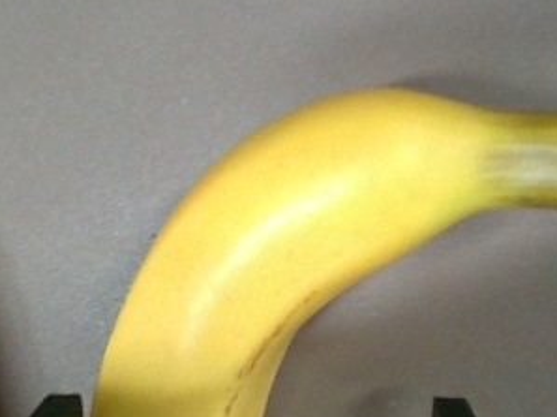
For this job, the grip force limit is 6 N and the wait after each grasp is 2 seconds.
- Find the depth of the banana at pixel column 261, row 299. [centimetres] No need to be exact. Digits only.
= 15
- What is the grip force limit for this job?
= The grip force limit is 6 N.
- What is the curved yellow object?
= It is a banana.
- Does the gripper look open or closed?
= The gripper looks open, with its two dark tips set well apart at the bottom of the view.
- Checking: how far is pixel column 404, row 85 from my camera right now in centimetres? No need to be exact. Digits only.
= 17
- From the camera, how far is pixel column 237, row 216 in centimetres? No need to be exact. Digits only.
= 15
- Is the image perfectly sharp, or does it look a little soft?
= The image looks a little soft and grainy rather than perfectly sharp.
